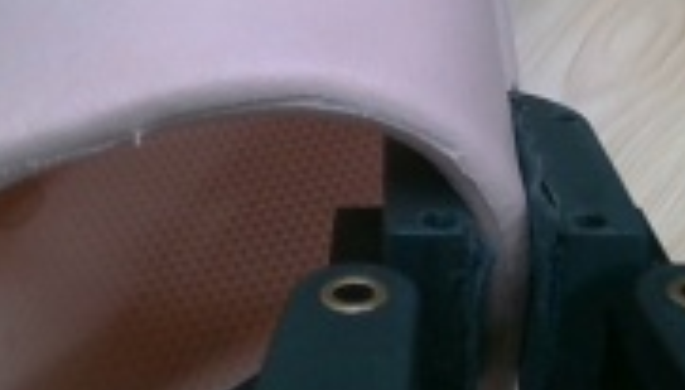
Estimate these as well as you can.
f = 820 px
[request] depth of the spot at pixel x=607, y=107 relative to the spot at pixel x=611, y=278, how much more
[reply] 13.6cm
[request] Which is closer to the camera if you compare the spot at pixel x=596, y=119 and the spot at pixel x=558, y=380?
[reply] the spot at pixel x=558, y=380
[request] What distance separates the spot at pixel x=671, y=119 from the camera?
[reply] 21.2cm
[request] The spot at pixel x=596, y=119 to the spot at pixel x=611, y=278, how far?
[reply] 14.4cm
